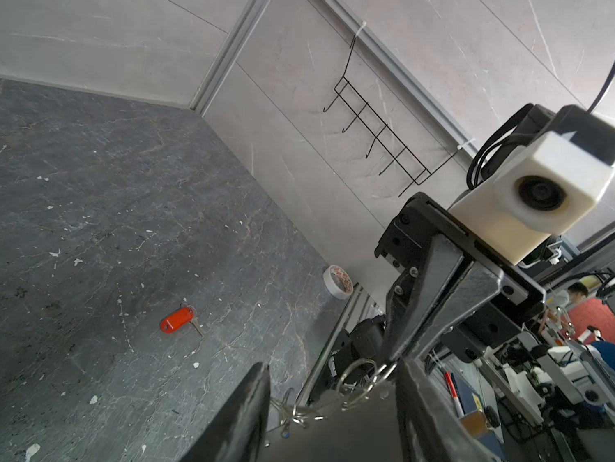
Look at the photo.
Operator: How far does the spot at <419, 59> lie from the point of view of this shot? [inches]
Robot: about 25.5 in
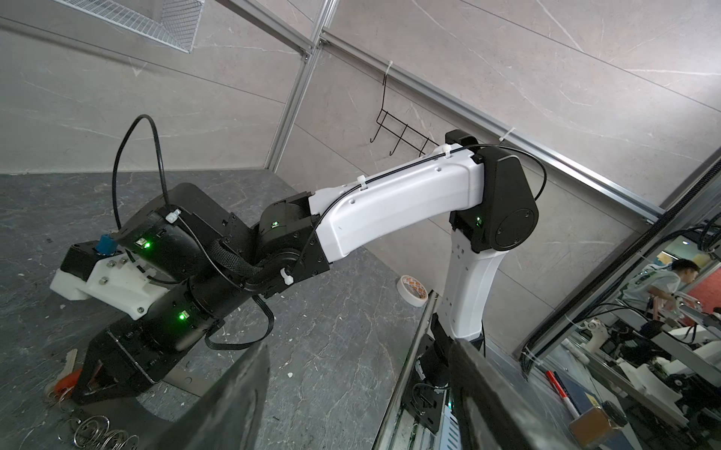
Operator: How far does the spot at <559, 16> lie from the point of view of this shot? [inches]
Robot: about 23.1 in
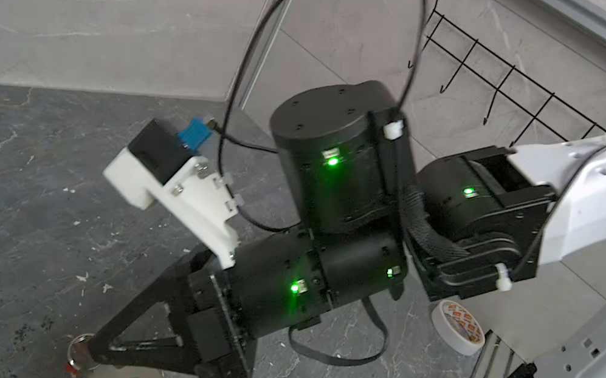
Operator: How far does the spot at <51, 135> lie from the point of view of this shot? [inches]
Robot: about 21.9 in
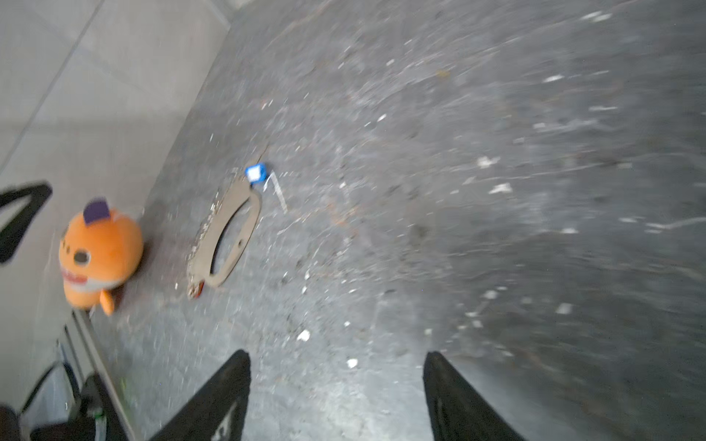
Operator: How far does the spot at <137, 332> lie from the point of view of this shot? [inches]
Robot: about 14.5 in
